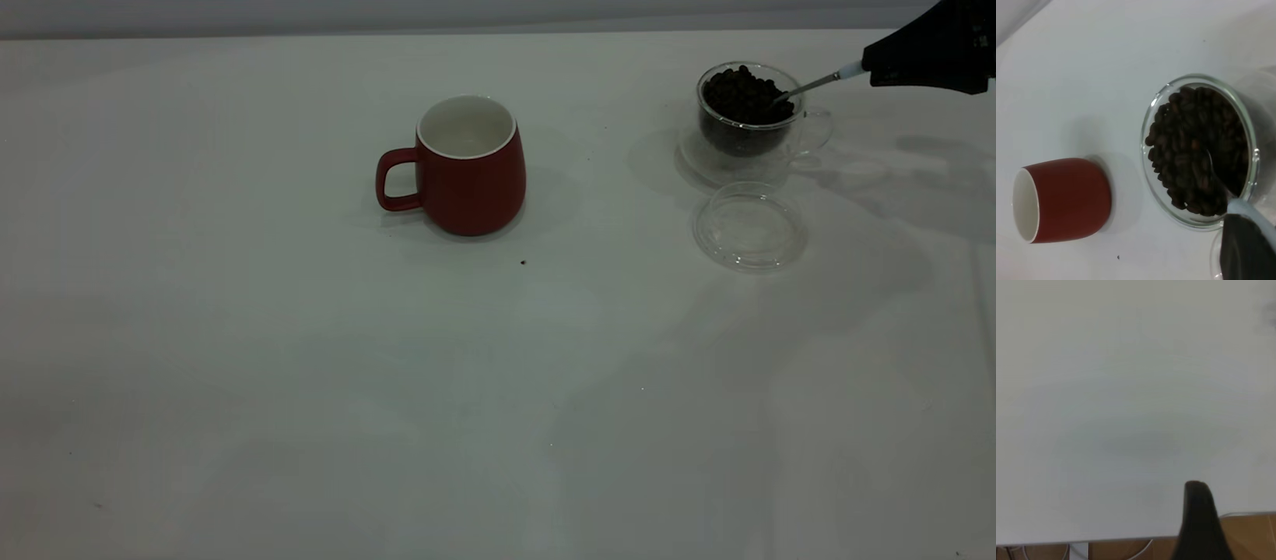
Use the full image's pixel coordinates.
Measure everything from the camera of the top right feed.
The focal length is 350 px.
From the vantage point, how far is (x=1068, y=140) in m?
0.47

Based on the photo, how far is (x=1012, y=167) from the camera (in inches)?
24.99

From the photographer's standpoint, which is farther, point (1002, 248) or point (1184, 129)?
point (1002, 248)

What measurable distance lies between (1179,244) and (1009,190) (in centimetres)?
43.1

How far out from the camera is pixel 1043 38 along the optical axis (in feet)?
1.66

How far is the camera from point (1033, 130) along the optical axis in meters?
0.55

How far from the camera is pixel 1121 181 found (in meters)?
0.38

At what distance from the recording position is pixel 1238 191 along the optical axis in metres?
0.19

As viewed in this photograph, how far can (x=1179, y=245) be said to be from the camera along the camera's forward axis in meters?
0.32

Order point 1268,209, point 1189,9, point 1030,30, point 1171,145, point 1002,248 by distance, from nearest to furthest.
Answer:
point 1171,145, point 1268,209, point 1189,9, point 1030,30, point 1002,248

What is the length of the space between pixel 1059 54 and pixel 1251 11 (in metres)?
0.29

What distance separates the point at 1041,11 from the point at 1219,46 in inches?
12.88

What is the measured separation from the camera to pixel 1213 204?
19.9 cm

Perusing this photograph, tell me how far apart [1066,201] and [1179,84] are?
19.5 centimetres

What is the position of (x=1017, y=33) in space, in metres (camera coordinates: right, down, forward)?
(-0.195, -0.175, 0.580)

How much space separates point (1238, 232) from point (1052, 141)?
1.375 ft

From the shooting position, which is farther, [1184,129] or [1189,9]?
[1189,9]

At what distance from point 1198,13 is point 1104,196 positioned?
20.6cm

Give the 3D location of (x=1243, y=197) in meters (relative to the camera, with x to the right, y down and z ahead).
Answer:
(0.055, 0.030, 0.184)

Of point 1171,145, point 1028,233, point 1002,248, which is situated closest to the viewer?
point 1171,145

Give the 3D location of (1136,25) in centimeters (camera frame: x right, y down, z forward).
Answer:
(0.1, -11.1, 34.7)

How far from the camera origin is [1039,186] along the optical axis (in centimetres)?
34.6

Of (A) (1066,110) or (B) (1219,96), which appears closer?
(B) (1219,96)
